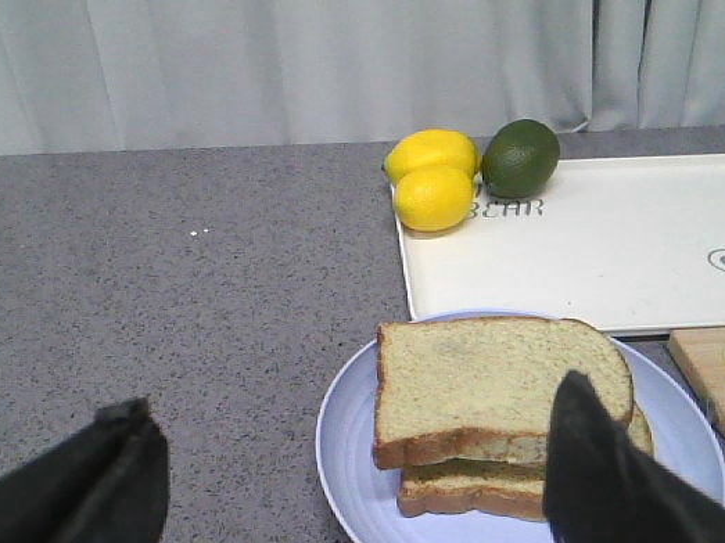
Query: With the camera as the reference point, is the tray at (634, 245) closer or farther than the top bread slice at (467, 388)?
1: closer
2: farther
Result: 2
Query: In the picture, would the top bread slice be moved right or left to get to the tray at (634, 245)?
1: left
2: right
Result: 2
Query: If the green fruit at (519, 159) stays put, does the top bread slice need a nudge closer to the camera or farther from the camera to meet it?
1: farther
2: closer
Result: 1
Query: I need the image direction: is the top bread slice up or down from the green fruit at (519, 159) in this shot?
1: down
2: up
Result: 1
